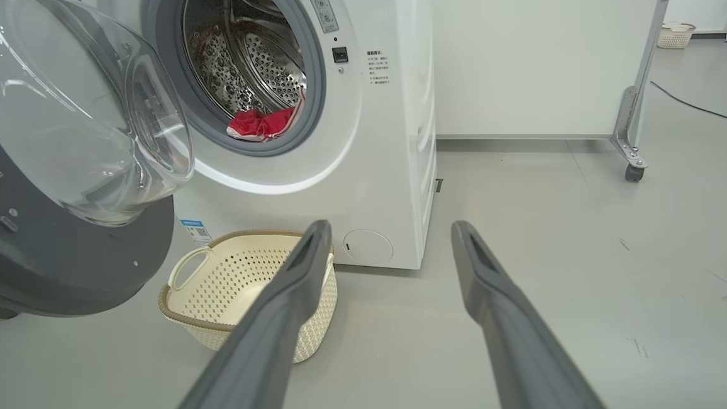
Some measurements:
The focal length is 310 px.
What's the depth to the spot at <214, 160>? 61.4 centimetres
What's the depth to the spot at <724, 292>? 48.6 centimetres
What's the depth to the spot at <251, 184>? 61.9 centimetres
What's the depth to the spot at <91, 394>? 53.8 centimetres
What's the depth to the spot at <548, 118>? 91.4 centimetres
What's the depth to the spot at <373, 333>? 55.0 centimetres
